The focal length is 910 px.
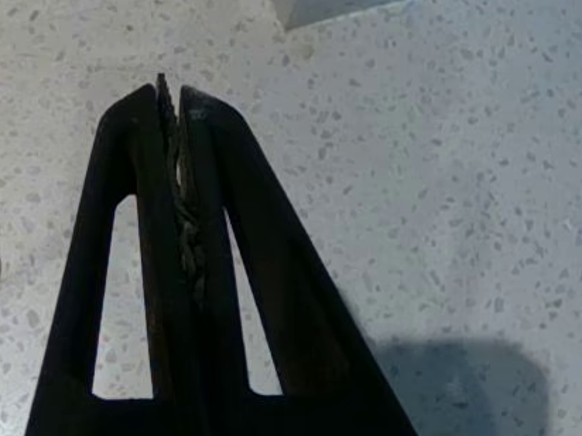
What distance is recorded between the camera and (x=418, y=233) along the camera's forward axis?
32.4cm

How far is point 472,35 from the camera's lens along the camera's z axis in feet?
1.141

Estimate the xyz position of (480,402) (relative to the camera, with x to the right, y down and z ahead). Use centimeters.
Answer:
(5.7, 5.8, 31.3)

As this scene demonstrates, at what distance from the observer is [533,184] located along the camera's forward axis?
0.337 metres

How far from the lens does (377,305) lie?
31.5 cm

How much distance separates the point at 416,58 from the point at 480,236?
0.223ft

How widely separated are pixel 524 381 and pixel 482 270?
38mm

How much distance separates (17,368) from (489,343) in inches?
6.10

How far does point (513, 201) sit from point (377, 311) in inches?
2.48

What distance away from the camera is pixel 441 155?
333 millimetres

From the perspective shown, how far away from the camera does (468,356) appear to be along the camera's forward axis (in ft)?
1.037

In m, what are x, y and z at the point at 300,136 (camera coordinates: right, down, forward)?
(0.001, -0.029, 0.325)

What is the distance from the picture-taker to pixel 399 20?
344 millimetres

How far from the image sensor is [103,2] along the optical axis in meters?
0.325

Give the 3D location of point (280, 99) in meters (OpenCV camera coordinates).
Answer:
(-0.006, -0.043, 0.327)

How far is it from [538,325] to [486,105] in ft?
0.257

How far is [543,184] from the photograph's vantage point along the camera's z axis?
0.338 meters

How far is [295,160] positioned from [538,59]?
0.099m
